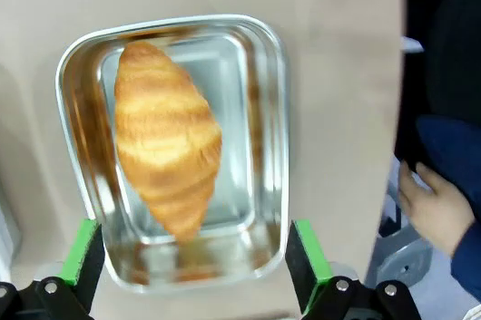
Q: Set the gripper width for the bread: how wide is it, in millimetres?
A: 67 millimetres.
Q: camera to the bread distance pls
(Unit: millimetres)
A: 191 millimetres.
